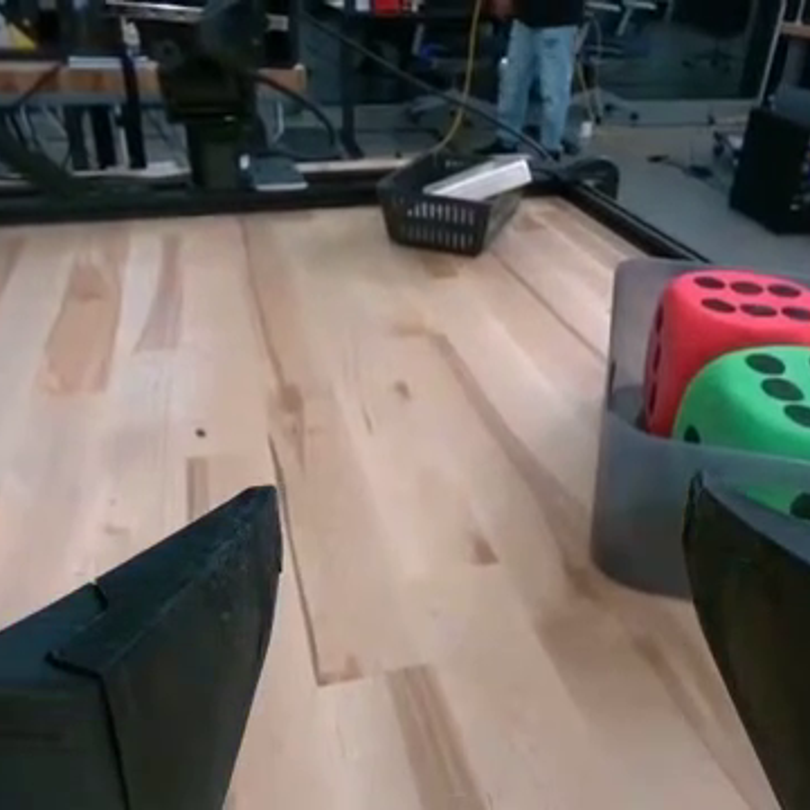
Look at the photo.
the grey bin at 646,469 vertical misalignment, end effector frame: 69mm down
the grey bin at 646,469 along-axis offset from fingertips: 159mm
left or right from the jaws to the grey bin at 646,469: right
